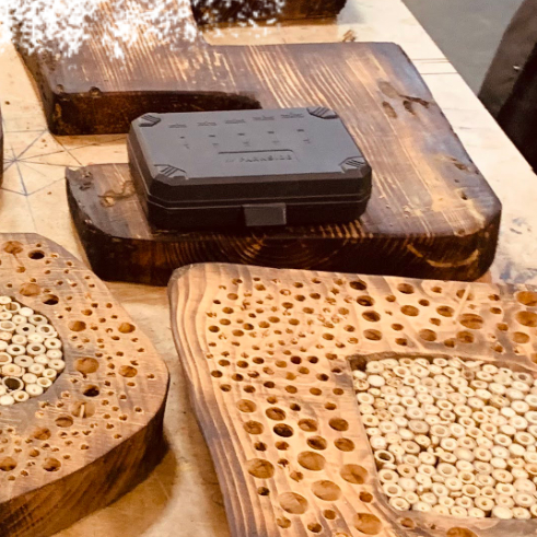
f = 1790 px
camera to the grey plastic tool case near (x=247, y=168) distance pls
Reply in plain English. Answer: Measured from the camera, the grey plastic tool case near (x=247, y=168) is 4.3 feet away.
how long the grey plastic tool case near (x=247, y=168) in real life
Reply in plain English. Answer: The physical length of the grey plastic tool case near (x=247, y=168) comes to roughly 0.6 feet.
